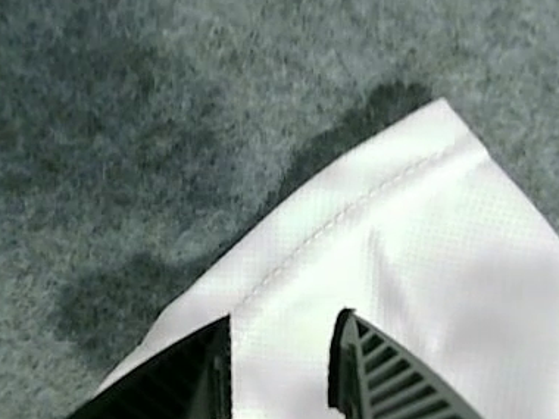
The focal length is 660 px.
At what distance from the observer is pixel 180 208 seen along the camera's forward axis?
159 millimetres

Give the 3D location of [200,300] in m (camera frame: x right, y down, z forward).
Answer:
(-0.018, 0.021, 0.153)

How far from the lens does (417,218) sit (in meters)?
0.153

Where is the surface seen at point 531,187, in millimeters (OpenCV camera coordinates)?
(63, -5, 169)

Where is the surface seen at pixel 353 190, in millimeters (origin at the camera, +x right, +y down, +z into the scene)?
(17, -4, 154)

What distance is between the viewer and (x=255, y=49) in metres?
0.162

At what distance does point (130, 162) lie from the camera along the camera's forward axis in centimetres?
15.8

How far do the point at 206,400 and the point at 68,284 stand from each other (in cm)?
5.8

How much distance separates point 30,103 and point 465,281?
110 millimetres

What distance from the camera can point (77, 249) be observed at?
0.157 m

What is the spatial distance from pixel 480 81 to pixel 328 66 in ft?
0.125

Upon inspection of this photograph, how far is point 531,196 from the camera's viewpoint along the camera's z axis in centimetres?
16.9

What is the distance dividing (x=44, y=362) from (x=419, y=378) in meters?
0.093

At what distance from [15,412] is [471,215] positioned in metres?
0.117

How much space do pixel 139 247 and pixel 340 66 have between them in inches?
2.58

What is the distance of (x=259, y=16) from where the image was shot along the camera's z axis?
162 mm

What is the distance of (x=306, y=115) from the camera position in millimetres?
163

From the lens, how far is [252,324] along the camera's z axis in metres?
0.150
